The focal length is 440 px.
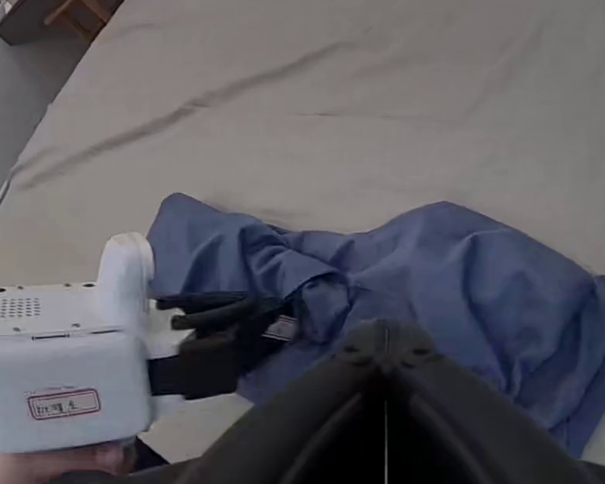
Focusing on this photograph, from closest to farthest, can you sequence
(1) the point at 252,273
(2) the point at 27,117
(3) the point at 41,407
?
1. (3) the point at 41,407
2. (1) the point at 252,273
3. (2) the point at 27,117

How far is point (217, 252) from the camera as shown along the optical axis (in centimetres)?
36.8

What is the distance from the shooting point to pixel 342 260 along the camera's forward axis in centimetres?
32.6

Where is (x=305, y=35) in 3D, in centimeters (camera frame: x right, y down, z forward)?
(-0.2, -25.5, 50.7)

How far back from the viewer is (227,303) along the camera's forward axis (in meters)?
0.296

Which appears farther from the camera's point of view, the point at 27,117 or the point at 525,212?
the point at 27,117

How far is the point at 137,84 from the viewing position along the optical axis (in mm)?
747

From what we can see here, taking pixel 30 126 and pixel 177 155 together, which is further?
pixel 30 126

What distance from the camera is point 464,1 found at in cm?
38.1

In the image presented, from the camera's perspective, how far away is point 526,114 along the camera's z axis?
300 millimetres

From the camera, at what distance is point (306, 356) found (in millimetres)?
311

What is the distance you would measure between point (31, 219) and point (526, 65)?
0.884m

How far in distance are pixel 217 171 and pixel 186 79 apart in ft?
0.781

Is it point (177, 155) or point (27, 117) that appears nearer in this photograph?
point (177, 155)

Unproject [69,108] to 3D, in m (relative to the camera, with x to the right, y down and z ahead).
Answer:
(-0.572, -0.287, 0.949)

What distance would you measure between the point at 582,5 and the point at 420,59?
166 millimetres

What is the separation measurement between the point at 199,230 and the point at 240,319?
134 mm

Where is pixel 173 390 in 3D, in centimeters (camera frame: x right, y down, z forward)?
(-7.5, 8.6, 24.3)

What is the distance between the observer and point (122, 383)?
0.218 meters

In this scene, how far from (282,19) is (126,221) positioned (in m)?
0.347

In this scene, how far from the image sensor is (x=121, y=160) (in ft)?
2.116

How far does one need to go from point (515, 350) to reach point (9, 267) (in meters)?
0.894

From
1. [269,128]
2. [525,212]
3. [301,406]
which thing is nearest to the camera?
[301,406]
